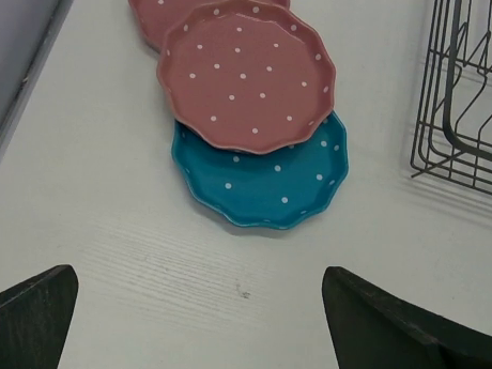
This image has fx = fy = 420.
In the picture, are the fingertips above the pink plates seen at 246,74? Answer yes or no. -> No.
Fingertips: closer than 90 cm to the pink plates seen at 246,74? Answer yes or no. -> Yes.
